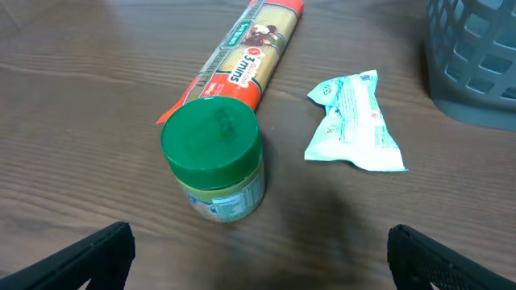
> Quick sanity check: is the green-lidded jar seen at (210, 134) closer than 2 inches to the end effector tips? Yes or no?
No.
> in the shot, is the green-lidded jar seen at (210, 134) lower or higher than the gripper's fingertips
Higher.
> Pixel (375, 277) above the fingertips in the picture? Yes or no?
No.
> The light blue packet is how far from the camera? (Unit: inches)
About 8.8 inches.
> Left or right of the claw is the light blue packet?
Right.
